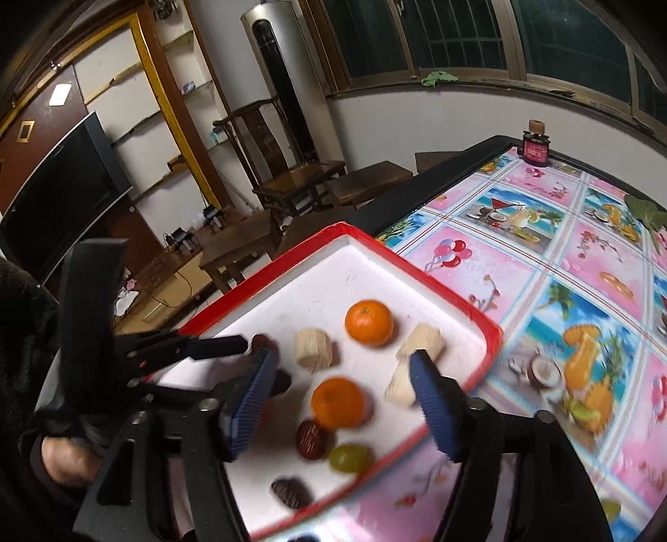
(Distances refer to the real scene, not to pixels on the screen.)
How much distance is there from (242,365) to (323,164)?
1.47 meters

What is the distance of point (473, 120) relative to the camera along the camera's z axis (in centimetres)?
100.2

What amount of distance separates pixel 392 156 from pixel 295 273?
5.303 ft

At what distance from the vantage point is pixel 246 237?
3.522 feet

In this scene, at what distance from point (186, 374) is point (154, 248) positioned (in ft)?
6.13

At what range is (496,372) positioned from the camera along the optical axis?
0.15 m

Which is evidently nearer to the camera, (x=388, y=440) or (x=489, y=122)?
(x=388, y=440)

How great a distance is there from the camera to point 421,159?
118.7 centimetres

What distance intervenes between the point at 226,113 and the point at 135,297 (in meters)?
1.35

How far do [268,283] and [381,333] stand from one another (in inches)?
5.40

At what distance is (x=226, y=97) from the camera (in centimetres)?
134.9

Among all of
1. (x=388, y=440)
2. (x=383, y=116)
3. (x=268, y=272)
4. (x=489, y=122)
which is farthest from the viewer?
(x=383, y=116)

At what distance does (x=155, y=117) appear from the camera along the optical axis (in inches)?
48.54

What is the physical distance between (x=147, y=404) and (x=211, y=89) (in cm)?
196.7

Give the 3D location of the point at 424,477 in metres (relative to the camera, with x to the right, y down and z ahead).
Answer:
(0.058, 0.131, 0.117)

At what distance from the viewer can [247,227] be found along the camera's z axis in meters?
1.14

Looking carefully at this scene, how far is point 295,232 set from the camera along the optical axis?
36.72 inches

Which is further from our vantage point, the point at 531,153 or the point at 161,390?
the point at 531,153

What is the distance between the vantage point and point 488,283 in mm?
211

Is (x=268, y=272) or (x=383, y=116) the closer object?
(x=268, y=272)

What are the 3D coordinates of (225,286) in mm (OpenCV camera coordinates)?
(-500, 66, 1115)

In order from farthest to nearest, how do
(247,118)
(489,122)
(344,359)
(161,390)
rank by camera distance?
(247,118) → (489,122) → (344,359) → (161,390)

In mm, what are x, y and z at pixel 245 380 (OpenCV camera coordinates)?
(-33, 41, 87)
